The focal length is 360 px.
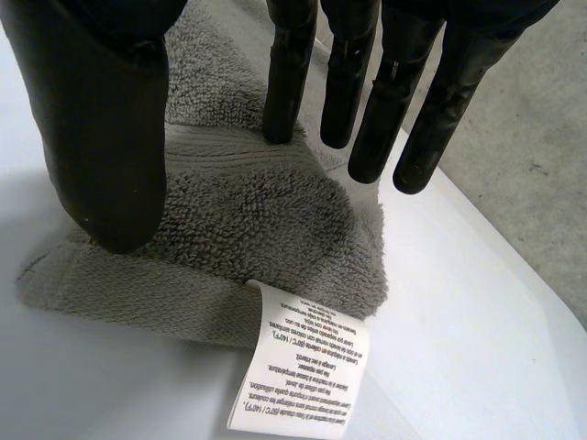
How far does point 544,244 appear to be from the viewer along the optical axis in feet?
1.914

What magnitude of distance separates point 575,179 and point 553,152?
0.168ft

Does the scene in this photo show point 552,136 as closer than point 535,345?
No

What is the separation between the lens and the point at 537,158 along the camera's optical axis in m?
0.559

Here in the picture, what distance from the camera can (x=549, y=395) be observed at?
27.6 centimetres

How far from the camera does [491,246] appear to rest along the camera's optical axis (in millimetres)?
498

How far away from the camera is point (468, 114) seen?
588 mm

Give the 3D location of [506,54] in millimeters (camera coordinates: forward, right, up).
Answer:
(545, 330, 248)

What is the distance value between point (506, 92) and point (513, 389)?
18.92 inches

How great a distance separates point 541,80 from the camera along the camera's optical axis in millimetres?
533

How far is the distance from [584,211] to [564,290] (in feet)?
0.441

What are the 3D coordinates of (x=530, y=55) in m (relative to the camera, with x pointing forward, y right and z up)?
(0.532, 0.358, 0.241)

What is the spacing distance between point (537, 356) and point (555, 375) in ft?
0.071

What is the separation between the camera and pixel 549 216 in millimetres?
570

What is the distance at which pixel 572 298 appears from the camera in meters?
0.584

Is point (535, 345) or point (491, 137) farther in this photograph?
point (491, 137)

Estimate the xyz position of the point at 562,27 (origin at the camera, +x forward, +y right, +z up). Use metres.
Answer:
(0.508, 0.386, 0.269)

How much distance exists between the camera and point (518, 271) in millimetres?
504

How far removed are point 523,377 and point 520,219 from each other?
0.405 m

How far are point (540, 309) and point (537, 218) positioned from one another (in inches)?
8.07
